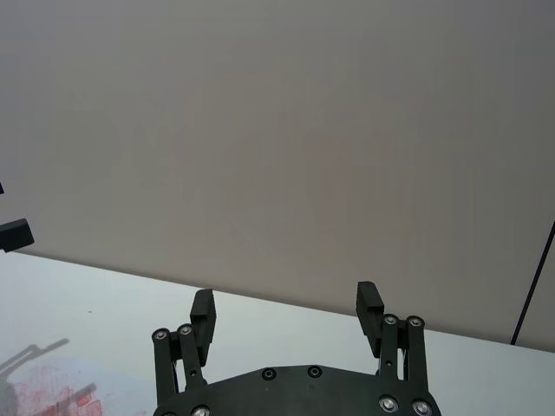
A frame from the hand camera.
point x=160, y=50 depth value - 376 millimetres
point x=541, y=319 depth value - 362 millimetres
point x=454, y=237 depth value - 357 millimetres
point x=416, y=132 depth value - 330 millimetres
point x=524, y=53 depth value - 282 millimetres
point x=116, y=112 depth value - 425 millimetres
